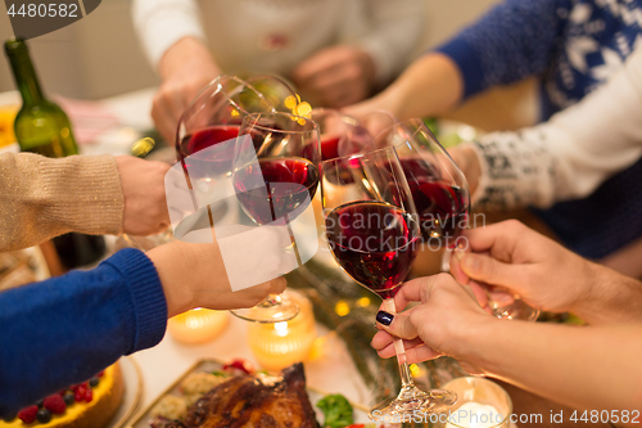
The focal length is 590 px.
The range from the camera to the green glass bottle located at (48,142) is 29.5 inches.
Comparing the wine glass located at (376,248) and the glass candle holder located at (284,337), the more distant object is the glass candle holder.
The distance from the wine glass located at (376,248) to the green glass bottle located at (48,142) is 19.5 inches.
Along the camera's viewing axis, the spot at (266,142) is 18.3 inches out.
The depth of the spot at (222,269) is 17.9 inches.
When the spot at (281,212) and the spot at (211,106) are compared by camera distance, the farther is the spot at (211,106).
The spot at (281,212) and the glass candle holder located at (284,337) are 6.8 inches apart.
